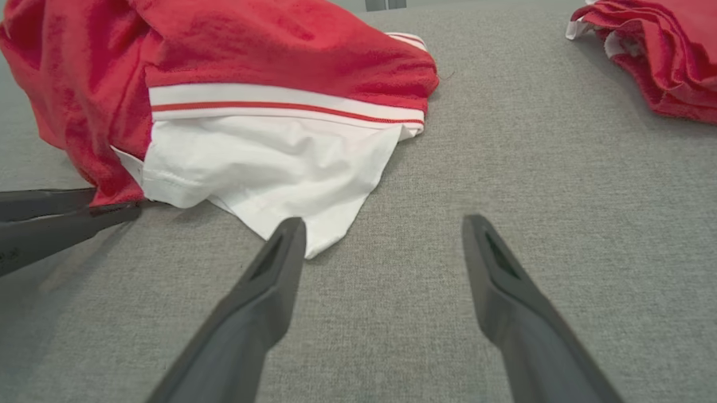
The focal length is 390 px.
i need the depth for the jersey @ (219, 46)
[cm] 21.4 cm
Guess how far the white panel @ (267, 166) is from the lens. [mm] 230 mm
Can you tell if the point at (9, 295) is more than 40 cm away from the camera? no
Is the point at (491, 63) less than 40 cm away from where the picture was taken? yes
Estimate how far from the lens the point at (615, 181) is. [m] 0.209 m
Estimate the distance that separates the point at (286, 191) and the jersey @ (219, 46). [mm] 87 mm
